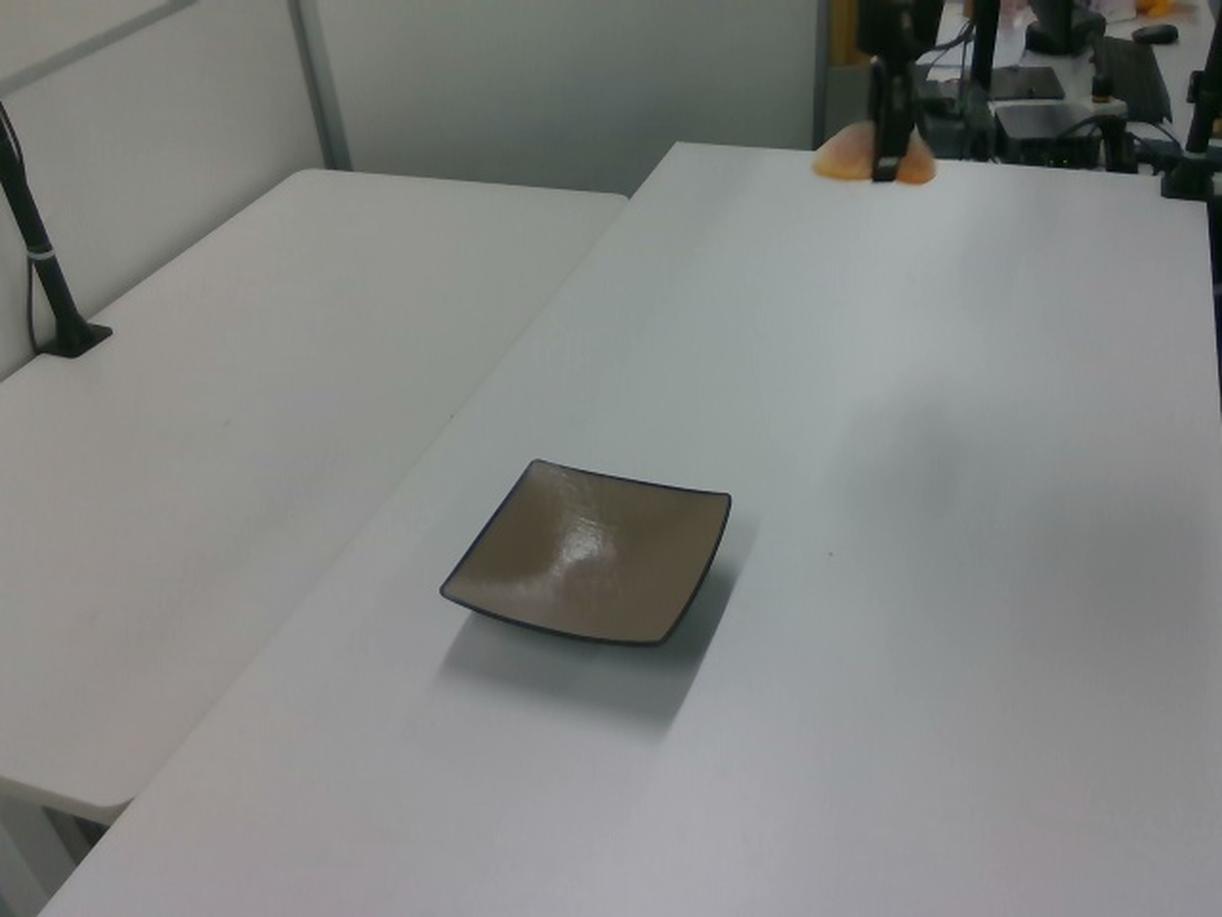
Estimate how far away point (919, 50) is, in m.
1.039
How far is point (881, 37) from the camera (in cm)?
103.5
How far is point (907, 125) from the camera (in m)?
1.057
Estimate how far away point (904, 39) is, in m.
1.030
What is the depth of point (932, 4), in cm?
102.1
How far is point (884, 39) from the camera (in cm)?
103.4
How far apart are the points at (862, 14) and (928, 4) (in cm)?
5.8
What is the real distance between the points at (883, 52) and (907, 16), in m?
0.036
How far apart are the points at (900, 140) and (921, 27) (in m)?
0.101
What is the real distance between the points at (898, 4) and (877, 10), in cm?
4.9
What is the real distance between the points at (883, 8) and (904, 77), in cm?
6.4
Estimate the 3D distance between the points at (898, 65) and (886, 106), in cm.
3.9
